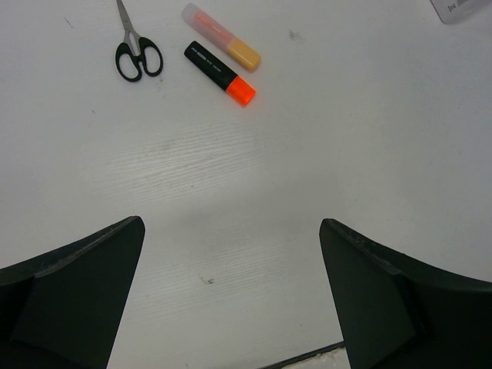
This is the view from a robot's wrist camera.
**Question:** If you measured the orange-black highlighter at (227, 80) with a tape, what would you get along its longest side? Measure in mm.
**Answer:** About 105 mm, I think.

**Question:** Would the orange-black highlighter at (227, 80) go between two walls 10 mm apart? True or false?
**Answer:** false

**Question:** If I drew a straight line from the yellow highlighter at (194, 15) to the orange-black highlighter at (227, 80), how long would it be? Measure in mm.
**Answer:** Roughly 96 mm in a straight line.

